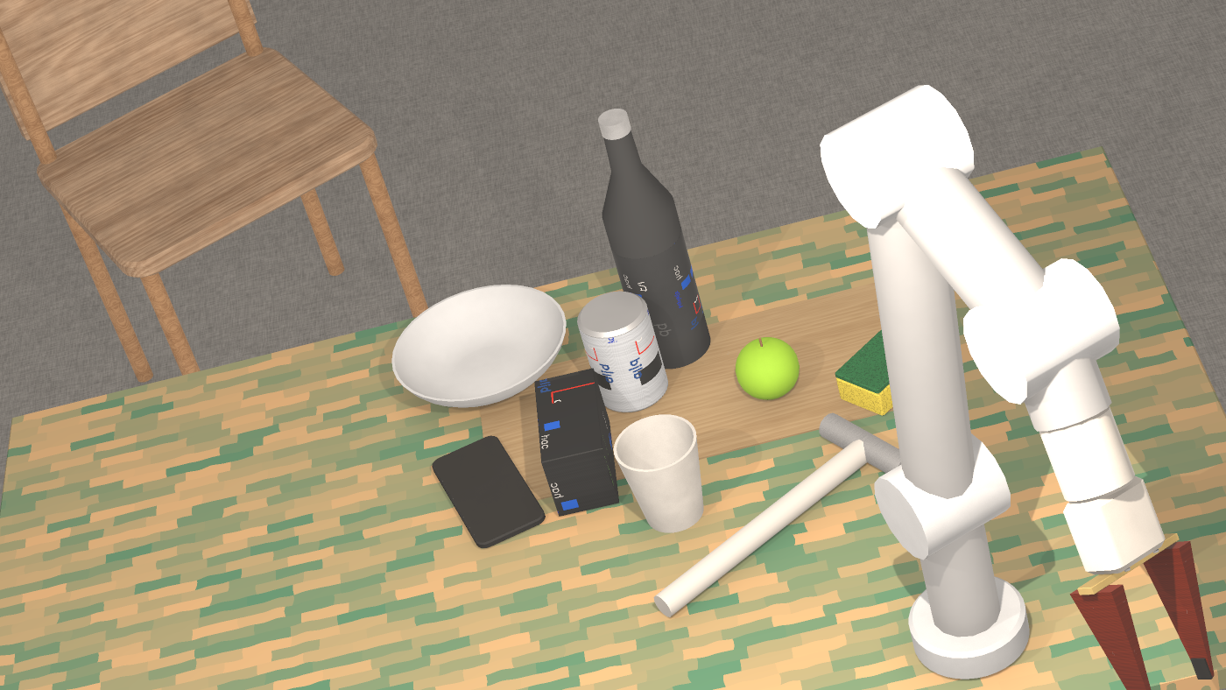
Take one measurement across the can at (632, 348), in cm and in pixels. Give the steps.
Physical span ≈ 7.1 cm
Edge pixels: (590, 361), (656, 342)
Span in pixels = √((656 − 590)² + (361 − 342)²) = 69 px
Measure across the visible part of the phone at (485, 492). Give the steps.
Physical span ≈ 7.6 cm
Edge pixels: (456, 510), (519, 473)
Span in pixels = √((519 − 456)² + (510 − 473)²) = 73 px
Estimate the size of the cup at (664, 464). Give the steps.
Physical span ≈ 11.4 cm
Edge pixels: (642, 419), (694, 523)
Span in pixels = √((694 − 642)² + (523 − 419)²) = 116 px
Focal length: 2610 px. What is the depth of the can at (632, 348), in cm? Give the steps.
Distance from the camera = focal length × physical span ÷ span in pixels = 2610 × 7.1 ÷ 69 = 268.6 cm
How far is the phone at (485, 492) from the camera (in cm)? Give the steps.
Distance from the camera = focal length × physical span ÷ span in pixels = 2610 × 7.6 ÷ 73 = 271.7 cm
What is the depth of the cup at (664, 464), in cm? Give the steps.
Distance from the camera = focal length × physical span ÷ span in pixels = 2610 × 11.4 ÷ 116 = 256.5 cm
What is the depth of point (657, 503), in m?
2.546
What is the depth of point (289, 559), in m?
2.679
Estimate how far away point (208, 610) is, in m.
2.645
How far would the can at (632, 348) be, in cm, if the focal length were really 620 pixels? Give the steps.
Distance from the camera = focal length × physical span ÷ span in pixels = 620 × 7.1 ÷ 69 = 63.8 cm
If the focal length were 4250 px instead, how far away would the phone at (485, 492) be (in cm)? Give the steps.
Distance from the camera = focal length × physical span ÷ span in pixels = 4250 × 7.6 ÷ 73 = 442.5 cm
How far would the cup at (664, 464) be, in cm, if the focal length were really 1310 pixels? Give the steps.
Distance from the camera = focal length × physical span ÷ span in pixels = 1310 × 11.4 ÷ 116 = 128.7 cm
